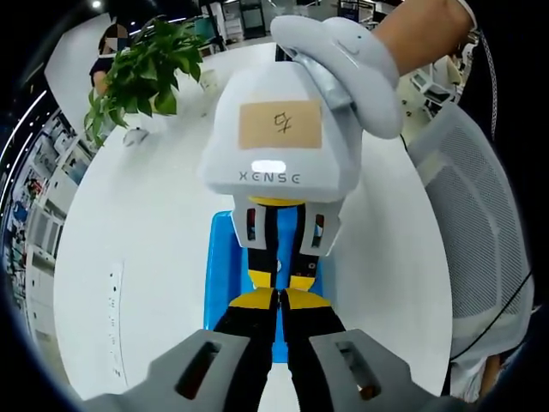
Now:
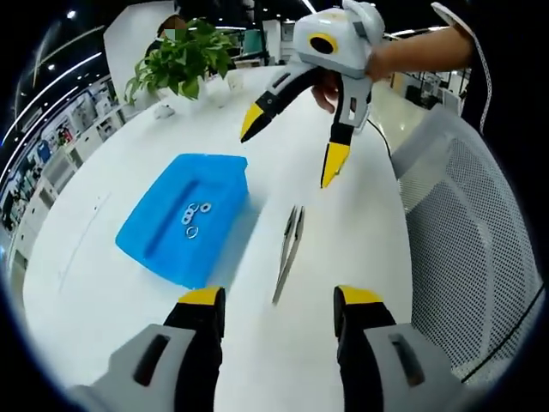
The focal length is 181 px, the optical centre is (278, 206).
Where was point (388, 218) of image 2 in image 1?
[423, 220]
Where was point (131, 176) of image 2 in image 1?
[139, 236]
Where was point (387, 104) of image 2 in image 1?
hidden
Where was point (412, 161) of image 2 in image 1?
[427, 153]
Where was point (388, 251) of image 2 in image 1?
[429, 249]
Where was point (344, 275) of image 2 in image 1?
[408, 280]
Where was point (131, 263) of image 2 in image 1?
hidden
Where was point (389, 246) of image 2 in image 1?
[430, 245]
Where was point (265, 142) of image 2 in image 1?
hidden
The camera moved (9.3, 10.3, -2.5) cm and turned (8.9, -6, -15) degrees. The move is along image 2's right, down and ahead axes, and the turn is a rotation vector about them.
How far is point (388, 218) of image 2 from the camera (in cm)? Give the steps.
Match in image 1: (423, 220)
Lens distortion: too large to triangulate
Depth by eye ≈ 21.6 cm
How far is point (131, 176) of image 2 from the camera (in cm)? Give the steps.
Match in image 1: (139, 236)
Lens distortion: too large to triangulate
Depth by eye ≈ 31.5 cm
